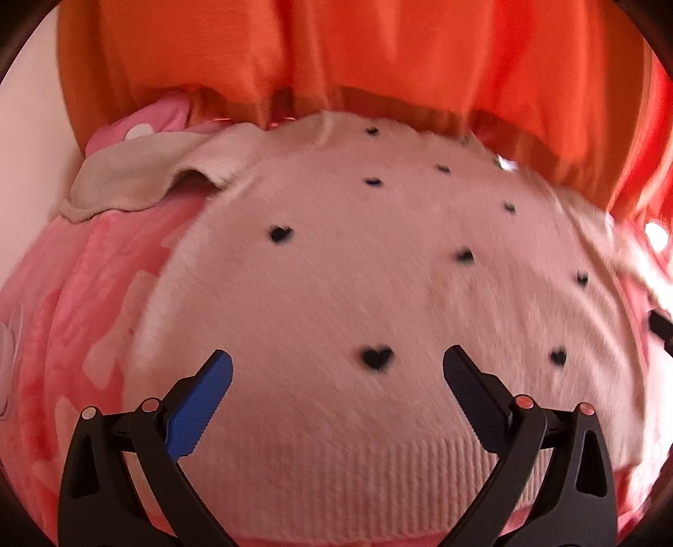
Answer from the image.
<question>Determine whether the surface at (266, 58) is positioned at a distance of less than 0.2 m from the camera. Return a boolean.</question>
<answer>False</answer>
<question>So is the surface at (131, 281) further from the camera than 0.07 m, would you say? Return a boolean.</question>
<answer>True</answer>
<question>Could you estimate how far the surface at (157, 260) is from the camera in m? A rough figure will do. Just the number.</question>
<answer>0.20</answer>
<question>distance from camera to the surface at (259, 373) in m? A rough figure will do. Just the number.</question>
<answer>0.14</answer>
<question>Which would the camera see as farther away: the surface at (355, 422) or the surface at (398, 134)?</question>
<answer>surface at (398, 134)</answer>
